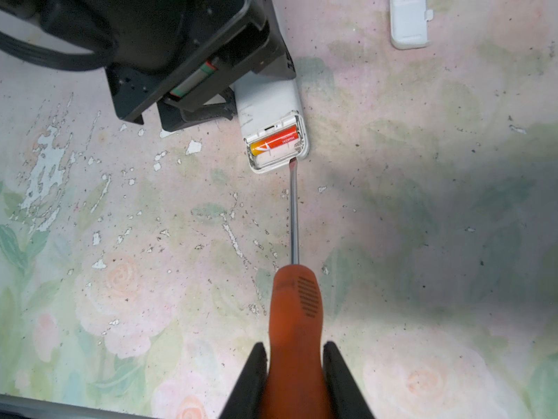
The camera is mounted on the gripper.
distance from camera to the small white battery cover at pixel (409, 25)? No need to be exact. Answer: 8 inches
What's the camera's distance to the point at (187, 220)? No need to be exact. Answer: 9 inches
Is the point at (210, 306) nearer to the point the photo was taken from than the orange-handled screwdriver at pixel (296, 301)? Answer: no
Which has more distance from the camera: the point at (75, 306) or the point at (409, 224)? Answer: the point at (75, 306)
Is the point at (552, 361) less than 2 inches out from the lens? Answer: no
How far does the point at (481, 214) lie from the point of view of this shot? No need to be exact. Answer: 7 inches
What's the depth to the point at (374, 360)? No need to be exact. Answer: 7 inches
